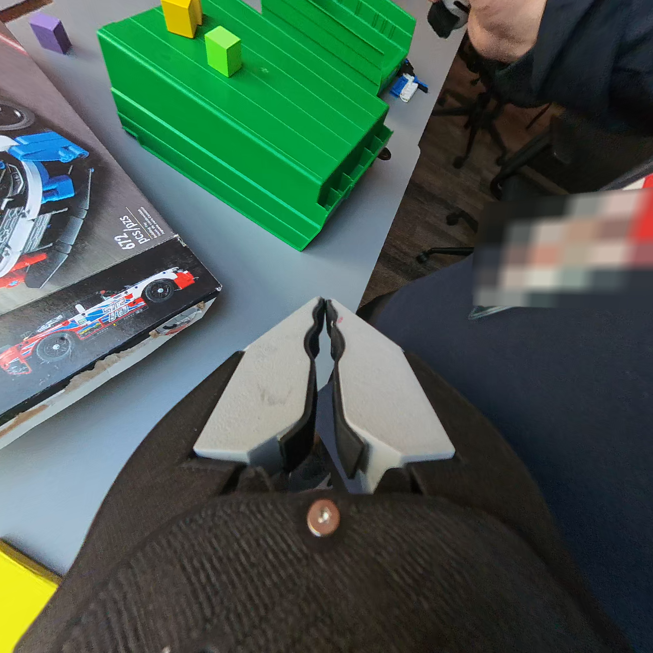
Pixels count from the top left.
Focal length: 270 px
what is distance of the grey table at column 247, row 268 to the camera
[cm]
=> Somewhere near 34.0 centimetres.
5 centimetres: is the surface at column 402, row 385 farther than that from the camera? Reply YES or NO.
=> YES
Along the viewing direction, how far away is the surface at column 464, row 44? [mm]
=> The depth is 1612 millimetres.
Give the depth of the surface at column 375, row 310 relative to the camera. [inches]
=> I'd estimate 12.1 inches.
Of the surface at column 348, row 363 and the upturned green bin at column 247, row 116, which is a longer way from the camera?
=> The more distant is the upturned green bin at column 247, row 116.
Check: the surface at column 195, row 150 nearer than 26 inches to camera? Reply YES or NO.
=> YES
